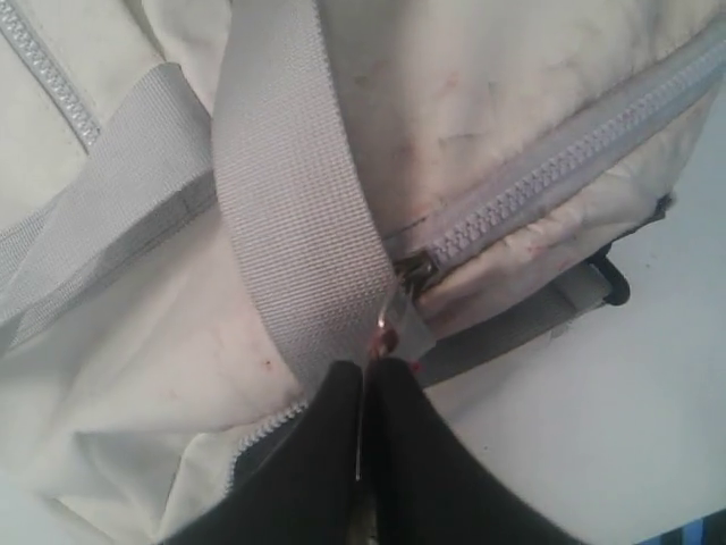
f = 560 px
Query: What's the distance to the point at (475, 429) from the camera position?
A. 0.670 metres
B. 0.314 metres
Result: B.
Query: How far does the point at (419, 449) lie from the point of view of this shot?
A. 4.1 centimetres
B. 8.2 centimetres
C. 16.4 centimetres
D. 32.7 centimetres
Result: B.
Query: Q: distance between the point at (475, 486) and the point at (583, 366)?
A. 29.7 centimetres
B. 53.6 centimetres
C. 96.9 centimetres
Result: A.
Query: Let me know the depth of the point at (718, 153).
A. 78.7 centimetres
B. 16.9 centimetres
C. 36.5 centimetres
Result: C.
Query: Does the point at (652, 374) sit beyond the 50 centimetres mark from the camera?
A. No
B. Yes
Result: A.
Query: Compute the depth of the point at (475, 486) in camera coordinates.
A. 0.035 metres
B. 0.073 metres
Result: B.
